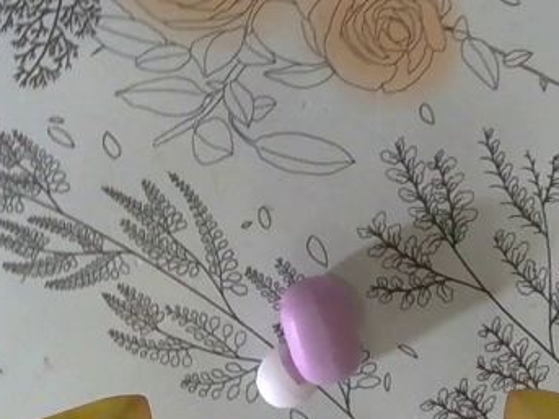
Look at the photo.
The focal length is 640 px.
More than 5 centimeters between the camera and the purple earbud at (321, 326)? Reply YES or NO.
YES
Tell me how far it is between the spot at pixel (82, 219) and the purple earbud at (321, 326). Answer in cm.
It's about 5.4 centimeters.
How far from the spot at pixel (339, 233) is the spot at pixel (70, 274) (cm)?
About 5.7 centimeters.
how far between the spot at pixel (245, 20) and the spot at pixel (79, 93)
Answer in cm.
Roughly 3.7 centimeters.
